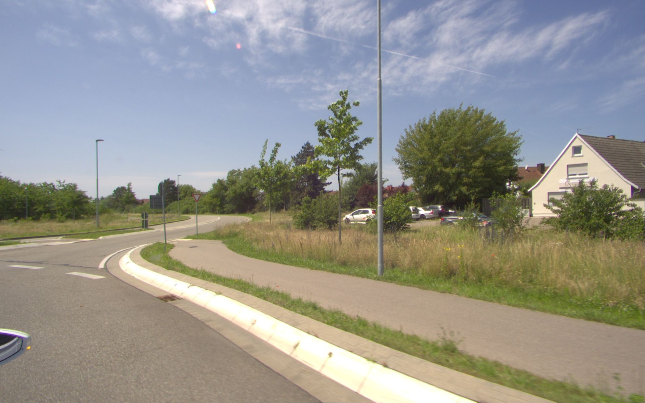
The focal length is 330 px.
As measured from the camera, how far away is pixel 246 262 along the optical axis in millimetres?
10491

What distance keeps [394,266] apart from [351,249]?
7.84ft

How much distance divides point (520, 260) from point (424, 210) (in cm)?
3089

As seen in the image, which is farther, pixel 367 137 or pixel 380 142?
pixel 367 137

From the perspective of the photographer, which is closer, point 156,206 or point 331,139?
point 331,139

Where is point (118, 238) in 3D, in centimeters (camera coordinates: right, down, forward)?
(-1246, 184, 2010)

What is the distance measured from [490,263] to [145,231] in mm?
25526

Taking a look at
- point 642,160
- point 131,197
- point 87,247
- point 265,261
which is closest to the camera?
point 265,261

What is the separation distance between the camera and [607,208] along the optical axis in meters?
12.2

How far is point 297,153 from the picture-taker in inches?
2654

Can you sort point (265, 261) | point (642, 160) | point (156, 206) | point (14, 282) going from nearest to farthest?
point (14, 282) → point (265, 261) → point (642, 160) → point (156, 206)

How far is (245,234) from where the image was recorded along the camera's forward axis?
17943 millimetres

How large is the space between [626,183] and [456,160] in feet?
49.8

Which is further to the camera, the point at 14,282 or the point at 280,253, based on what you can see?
the point at 280,253

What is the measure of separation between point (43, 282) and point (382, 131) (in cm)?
830

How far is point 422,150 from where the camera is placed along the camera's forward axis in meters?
42.7

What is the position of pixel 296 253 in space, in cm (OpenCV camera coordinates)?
(-89, 149, 1128)

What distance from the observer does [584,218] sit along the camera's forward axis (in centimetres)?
1273

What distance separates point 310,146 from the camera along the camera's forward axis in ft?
222

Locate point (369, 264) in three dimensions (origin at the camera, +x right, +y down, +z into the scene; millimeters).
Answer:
(1254, 1488, 8993)

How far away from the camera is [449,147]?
39094 mm

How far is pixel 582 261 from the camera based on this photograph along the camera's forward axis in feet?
21.0

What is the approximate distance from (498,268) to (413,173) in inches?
1414
